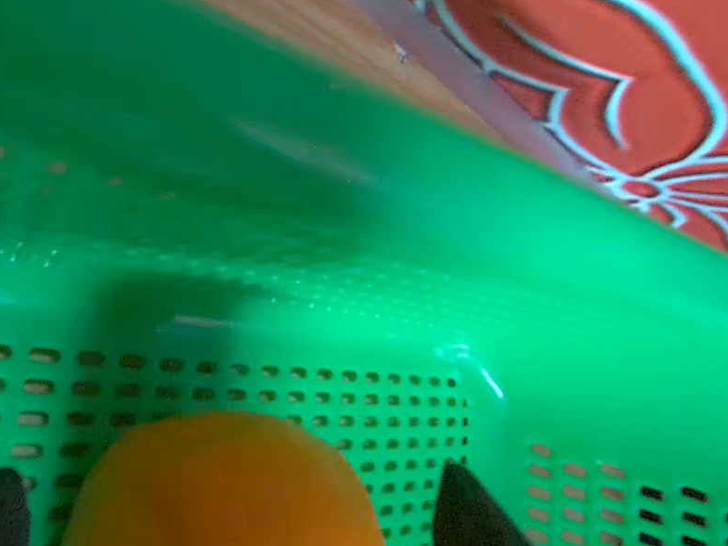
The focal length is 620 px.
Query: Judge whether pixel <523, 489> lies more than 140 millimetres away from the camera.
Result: Yes.
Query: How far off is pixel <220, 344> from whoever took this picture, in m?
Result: 0.178 metres.
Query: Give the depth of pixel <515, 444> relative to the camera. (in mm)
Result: 288 millimetres.
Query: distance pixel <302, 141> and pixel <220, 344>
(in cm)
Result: 11.3 centimetres.
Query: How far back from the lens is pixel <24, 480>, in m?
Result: 0.141 metres.
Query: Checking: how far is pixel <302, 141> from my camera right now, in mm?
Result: 74 millimetres.
